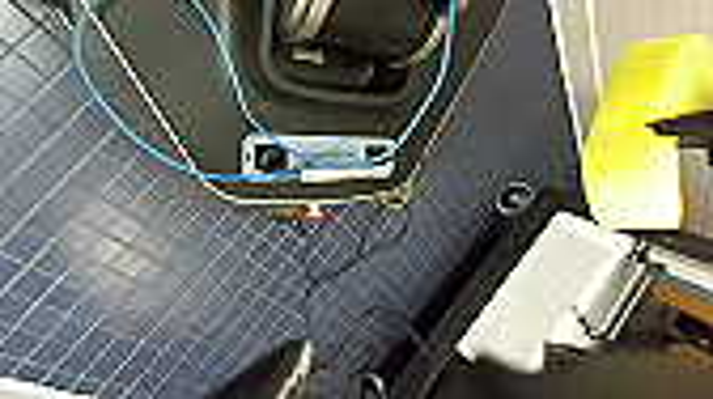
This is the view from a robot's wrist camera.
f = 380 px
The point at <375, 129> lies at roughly 50.7 cm from the camera.
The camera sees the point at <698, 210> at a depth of 147.5 cm.
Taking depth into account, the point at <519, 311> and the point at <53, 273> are 108.8 cm apart.
